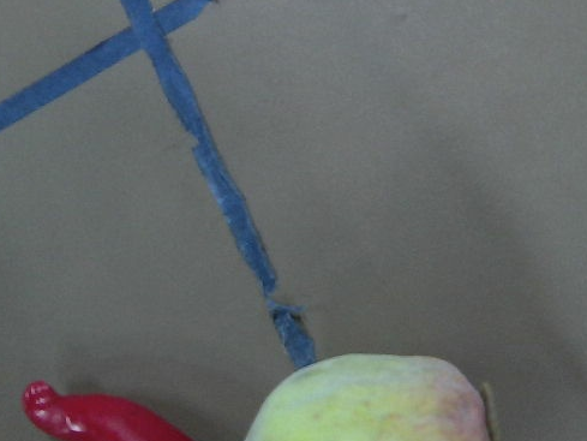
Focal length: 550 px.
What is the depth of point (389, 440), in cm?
11.4
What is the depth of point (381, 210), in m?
0.184
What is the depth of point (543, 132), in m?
0.177
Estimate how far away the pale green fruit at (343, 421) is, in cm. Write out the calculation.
Physical size ≈ 5.3 cm
Edges: (255, 421), (484, 421)
Apparent size = 484 - 255 = 229 px
Depth = focal length · physical size / apparent size = 550 · 5.3 / 229 = 12.7 cm
